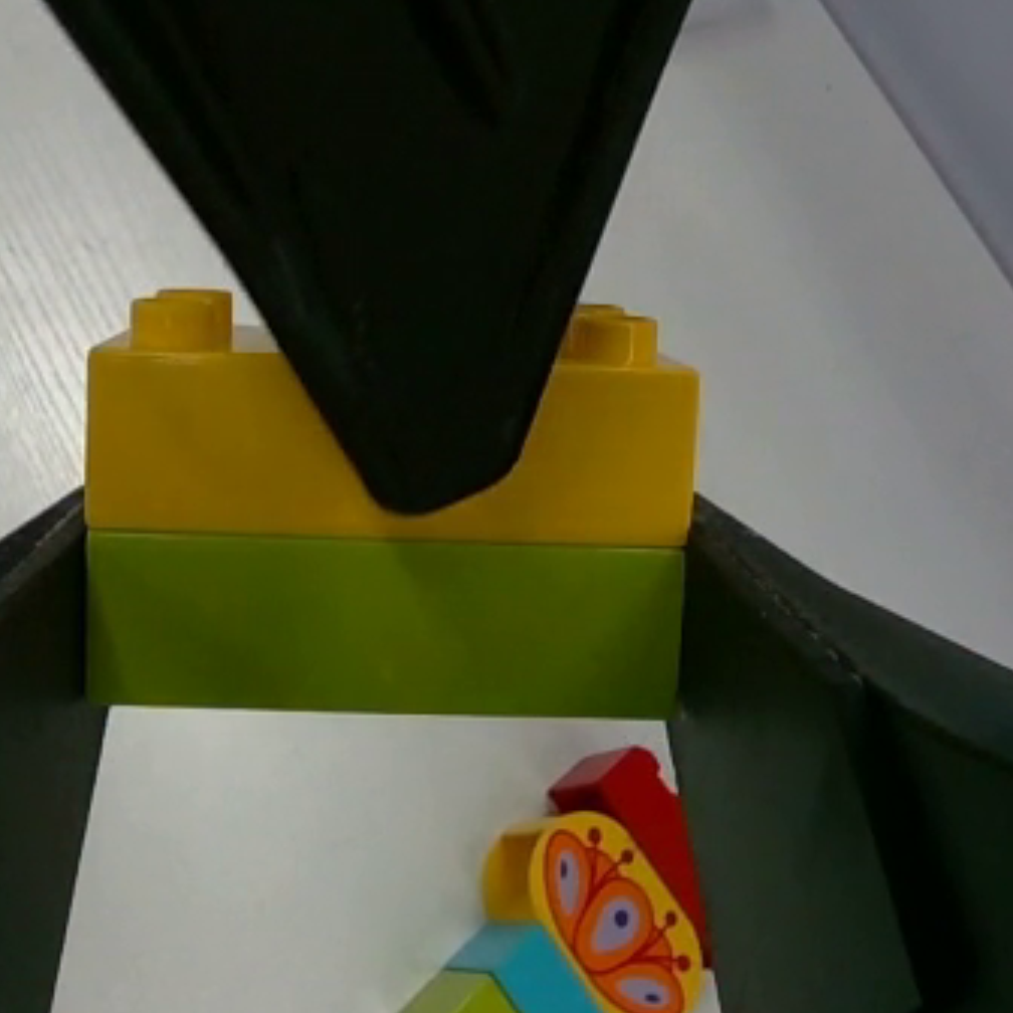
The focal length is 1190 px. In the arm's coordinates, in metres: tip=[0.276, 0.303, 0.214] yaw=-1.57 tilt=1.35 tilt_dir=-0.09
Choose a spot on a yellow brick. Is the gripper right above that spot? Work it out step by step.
Yellow brick: pixel (206, 435)
Spot straight below the gripper: (381, 514)
Error right in the image ~ -0.027 m
Error up in the image ~ -0.002 m
Image right, in the arm's axes = (cos(yaw), sin(yaw)) = (cos(-1.57), sin(-1.57)) = (0.001, -1.000)
Image up, in the arm's axes = (-sin(yaw), cos(yaw)) = (1.000, 0.001)
Move = error right * image right + error up * image up = -0.027 * (0.001, -1.000) + (-0.002) * (1.000, 0.001) = (-0.002, 0.027) m
New position = tip + move = (0.276, 0.303) + (-0.002, 0.027) = (0.274, 0.330) m
Distance to move = sqrt((-0.002)**2 + 0.027**2) = 0.027 m
Lined up (within 0.02 m)? 0.027 >= 0.02, so no
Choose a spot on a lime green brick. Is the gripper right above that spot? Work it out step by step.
Lime green brick: pixel (221, 622)
Spot straight below the gripper: (381, 514)
Error right in the image ~ -0.022 m
Error up in the image ~ -0.018 m
Image right, in the arm's axes = (cos(yaw), sin(yaw)) = (cos(-1.57), sin(-1.57)) = (0.001, -1.000)
Image up, in the arm's axes = (-sin(yaw), cos(yaw)) = (1.000, 0.001)
Move = error right * image right + error up * image up = -0.022 * (0.001, -1.000) + (-0.018) * (1.000, 0.001) = (-0.018, 0.022) m
New position = tip + move = (0.276, 0.303) + (-0.018, 0.022) = (0.258, 0.325) m
Distance to move = sqrt((-0.018)**2 + 0.022**2) = 0.028 m
Lined up (within 0.02 m)? 0.028 >= 0.02, so no
